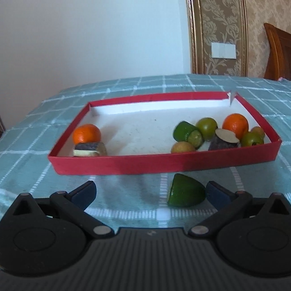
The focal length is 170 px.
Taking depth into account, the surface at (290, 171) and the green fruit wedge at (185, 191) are 0.160m apart.
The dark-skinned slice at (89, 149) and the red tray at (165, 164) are 0.092m apart.
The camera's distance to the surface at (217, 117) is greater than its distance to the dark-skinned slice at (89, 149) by 0.100m.
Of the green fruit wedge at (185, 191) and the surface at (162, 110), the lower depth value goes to the green fruit wedge at (185, 191).
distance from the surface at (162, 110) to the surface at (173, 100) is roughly 0.032m
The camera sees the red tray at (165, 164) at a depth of 0.185m.
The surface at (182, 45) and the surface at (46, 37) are 0.747m apart.
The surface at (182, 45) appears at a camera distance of 0.786m.
